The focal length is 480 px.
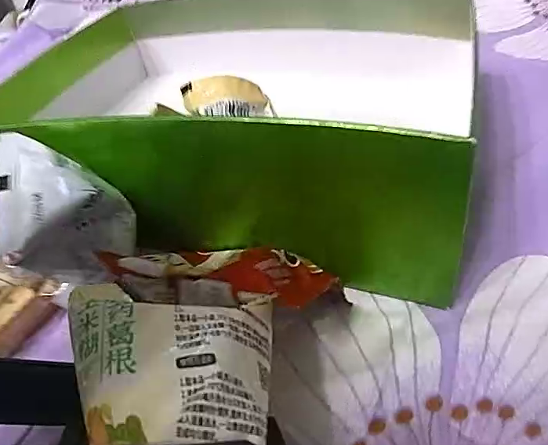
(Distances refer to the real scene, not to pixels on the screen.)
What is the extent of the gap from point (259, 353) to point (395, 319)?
0.074m

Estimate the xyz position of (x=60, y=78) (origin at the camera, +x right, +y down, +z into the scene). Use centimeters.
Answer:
(-14.7, -11.0, 31.4)

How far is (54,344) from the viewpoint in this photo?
0.596ft

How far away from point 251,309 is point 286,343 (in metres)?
0.049

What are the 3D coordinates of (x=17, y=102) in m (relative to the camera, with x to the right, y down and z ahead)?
(-0.163, -0.086, 0.280)

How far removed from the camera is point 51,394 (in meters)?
0.114

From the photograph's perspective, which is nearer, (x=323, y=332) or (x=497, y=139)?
(x=323, y=332)

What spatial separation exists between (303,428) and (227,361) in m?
0.055

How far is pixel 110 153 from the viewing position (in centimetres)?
18.8

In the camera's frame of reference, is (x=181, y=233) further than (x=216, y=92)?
No

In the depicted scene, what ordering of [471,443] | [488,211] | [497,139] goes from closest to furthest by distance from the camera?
1. [471,443]
2. [488,211]
3. [497,139]

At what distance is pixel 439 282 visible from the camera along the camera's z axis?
0.168 meters

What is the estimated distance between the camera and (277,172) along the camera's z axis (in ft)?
0.542

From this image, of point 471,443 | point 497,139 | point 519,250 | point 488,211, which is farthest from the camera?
point 497,139

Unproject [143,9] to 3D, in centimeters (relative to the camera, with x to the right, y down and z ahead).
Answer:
(-9.6, -17.8, 35.6)

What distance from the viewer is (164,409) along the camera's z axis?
0.091m

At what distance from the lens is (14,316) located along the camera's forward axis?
18.1 centimetres

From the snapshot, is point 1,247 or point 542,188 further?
point 542,188

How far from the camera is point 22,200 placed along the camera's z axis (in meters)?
0.156

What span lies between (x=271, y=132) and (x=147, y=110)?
0.736 feet

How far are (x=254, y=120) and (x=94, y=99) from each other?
0.239 meters

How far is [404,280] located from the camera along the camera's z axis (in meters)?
0.174

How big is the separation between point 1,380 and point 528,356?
16.9cm
